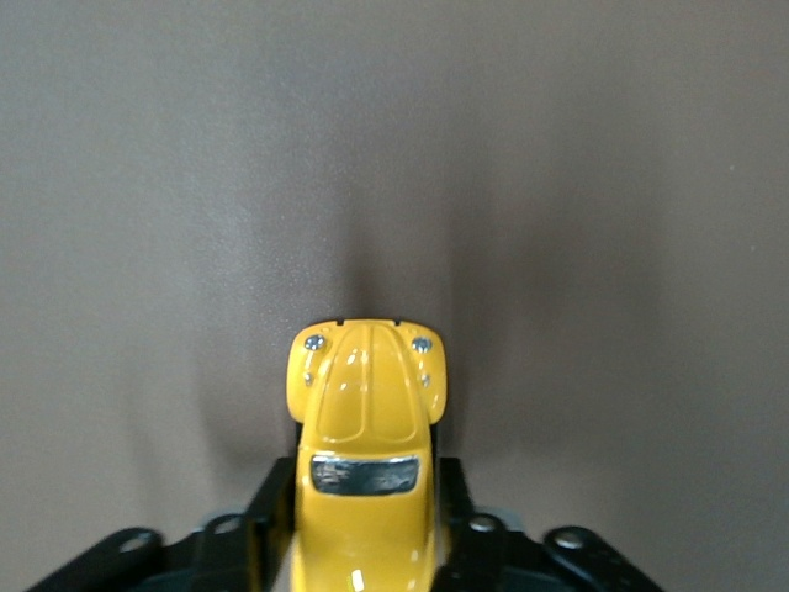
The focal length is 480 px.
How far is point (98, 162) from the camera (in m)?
0.14
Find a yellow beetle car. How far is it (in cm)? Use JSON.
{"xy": [365, 376], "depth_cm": 13.7}
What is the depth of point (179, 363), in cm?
15.4
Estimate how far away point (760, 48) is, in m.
0.15
